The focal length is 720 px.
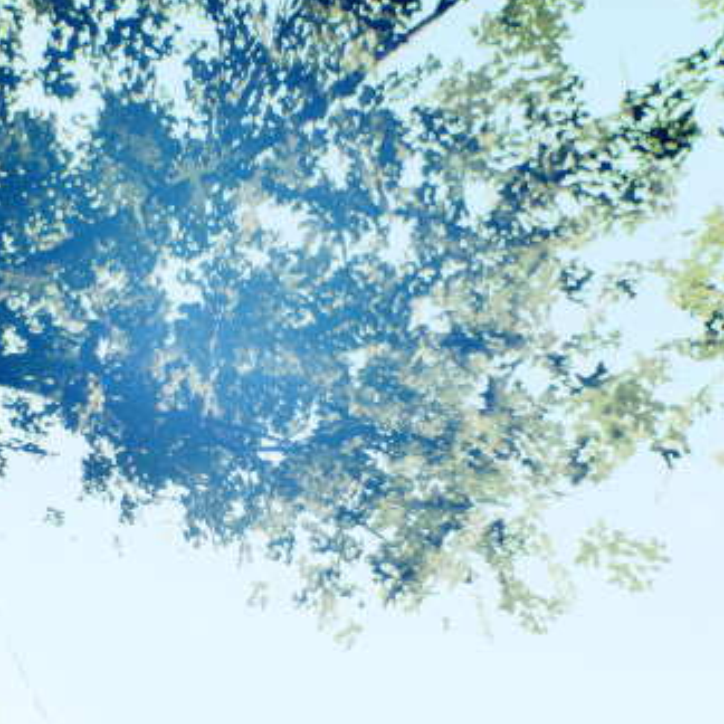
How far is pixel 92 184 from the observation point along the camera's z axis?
37.7 feet

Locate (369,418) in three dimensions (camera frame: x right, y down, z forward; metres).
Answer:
(0.04, 0.90, 10.74)

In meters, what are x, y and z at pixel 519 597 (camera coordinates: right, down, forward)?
(2.38, 3.76, 11.50)

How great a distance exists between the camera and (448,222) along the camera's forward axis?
10623 mm

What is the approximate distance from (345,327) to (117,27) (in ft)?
16.5

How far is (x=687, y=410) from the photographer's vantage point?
35.2 feet

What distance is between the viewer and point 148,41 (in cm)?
846

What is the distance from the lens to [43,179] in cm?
736

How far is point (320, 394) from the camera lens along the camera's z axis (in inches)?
477

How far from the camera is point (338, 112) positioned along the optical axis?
629 cm

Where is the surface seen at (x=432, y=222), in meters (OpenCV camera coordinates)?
(0.93, -2.01, 11.58)

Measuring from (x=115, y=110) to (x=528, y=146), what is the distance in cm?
774

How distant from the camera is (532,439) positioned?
34.0ft

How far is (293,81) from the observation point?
8.89 m

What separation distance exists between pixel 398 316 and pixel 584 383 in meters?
2.48

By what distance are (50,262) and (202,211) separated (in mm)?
2791
